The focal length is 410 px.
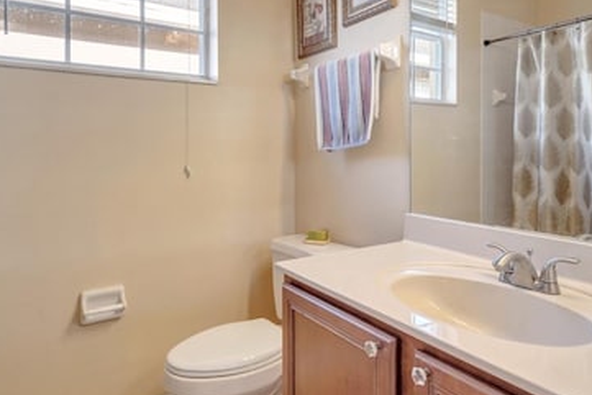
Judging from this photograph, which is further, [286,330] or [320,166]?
[320,166]

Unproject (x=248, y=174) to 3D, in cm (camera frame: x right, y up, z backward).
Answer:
(-23, 13, -205)

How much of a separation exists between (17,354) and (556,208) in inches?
75.7

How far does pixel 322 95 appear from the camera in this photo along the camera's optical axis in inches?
70.4

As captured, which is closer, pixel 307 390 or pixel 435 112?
pixel 307 390

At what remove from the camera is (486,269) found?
1.15m

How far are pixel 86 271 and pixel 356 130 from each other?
1.23 metres

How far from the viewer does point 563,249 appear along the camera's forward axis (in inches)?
40.9

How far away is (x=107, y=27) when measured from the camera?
5.68ft

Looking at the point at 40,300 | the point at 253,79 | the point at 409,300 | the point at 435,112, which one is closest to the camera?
the point at 409,300

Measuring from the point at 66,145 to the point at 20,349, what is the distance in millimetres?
783

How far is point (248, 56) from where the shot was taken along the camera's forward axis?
6.49ft

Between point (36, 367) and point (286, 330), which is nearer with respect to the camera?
point (286, 330)

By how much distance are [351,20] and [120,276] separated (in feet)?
4.77

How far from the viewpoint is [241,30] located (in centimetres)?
195

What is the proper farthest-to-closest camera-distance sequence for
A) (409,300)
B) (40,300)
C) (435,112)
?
(40,300), (435,112), (409,300)

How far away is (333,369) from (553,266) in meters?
0.57

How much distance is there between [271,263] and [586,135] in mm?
1521

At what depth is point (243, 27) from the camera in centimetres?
195

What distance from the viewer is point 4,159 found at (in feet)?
5.17

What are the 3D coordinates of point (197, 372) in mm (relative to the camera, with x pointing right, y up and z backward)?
(-320, -570, -1473)

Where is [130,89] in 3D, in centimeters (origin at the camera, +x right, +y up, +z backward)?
(-70, 47, -174)

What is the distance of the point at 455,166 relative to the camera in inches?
54.0
